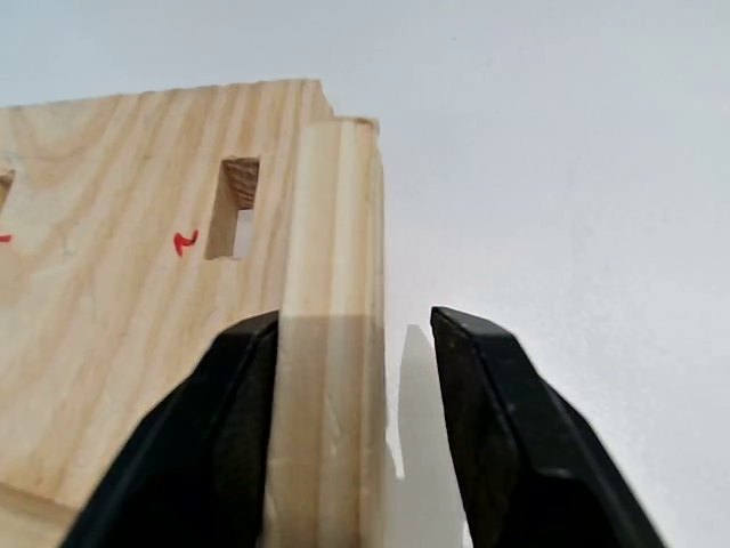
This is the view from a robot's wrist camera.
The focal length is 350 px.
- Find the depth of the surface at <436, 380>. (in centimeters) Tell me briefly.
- Looks like 11.1 centimeters.
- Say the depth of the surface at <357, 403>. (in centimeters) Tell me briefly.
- Around 7.2 centimeters.
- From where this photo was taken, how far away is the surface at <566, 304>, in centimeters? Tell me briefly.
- Depth: 11.7 centimeters.
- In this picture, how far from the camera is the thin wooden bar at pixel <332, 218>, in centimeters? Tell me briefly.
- Estimated at 9.1 centimeters.
